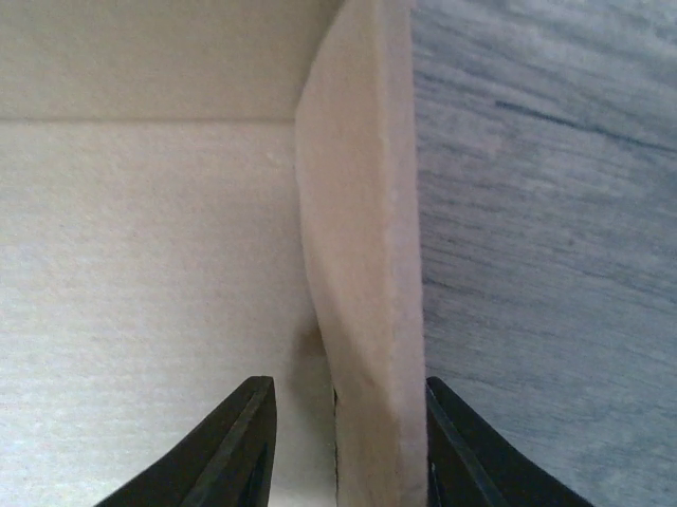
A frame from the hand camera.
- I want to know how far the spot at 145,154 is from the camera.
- 0.108 m
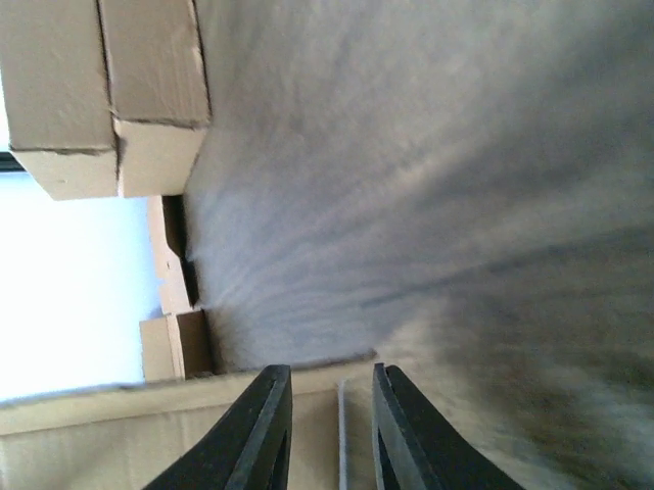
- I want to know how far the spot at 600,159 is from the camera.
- 0.063 m
